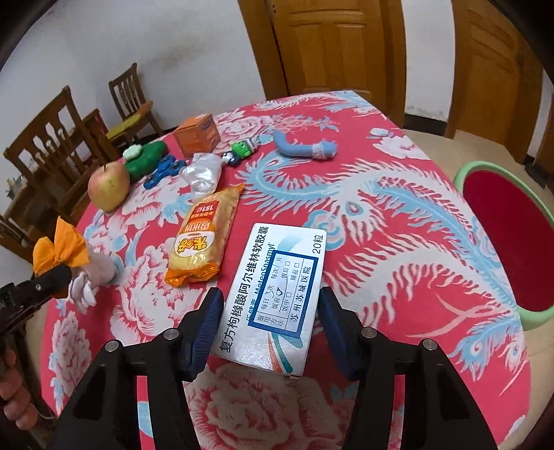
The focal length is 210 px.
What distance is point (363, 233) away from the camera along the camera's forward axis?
14.8cm

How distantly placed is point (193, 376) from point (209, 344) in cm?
2.3

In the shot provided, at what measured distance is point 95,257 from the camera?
147mm

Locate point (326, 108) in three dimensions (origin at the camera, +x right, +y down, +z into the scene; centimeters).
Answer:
(8.7, -20.8, 29.3)

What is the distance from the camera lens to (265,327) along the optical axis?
0.101 metres

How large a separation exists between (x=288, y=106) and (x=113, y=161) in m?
1.263

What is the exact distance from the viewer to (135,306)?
15.6 cm

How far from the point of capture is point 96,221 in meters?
0.267

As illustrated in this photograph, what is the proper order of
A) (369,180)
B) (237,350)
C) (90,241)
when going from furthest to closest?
(90,241) → (369,180) → (237,350)

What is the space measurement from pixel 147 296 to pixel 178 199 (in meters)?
0.117

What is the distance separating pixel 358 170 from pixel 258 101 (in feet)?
4.955

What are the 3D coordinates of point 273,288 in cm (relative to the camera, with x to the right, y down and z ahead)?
(0.0, 2.7, 11.2)

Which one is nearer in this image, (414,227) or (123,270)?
(414,227)

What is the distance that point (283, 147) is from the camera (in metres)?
0.218

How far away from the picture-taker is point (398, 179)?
0.559 ft

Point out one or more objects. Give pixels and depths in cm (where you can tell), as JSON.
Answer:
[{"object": "blue toy", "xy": [305, 147], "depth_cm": 20.5}, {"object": "orange snack packet", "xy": [204, 235], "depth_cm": 15.3}, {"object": "crumpled clear plastic bag", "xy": [203, 171]}]

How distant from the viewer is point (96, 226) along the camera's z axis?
0.253m

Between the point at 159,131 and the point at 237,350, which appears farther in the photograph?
the point at 159,131
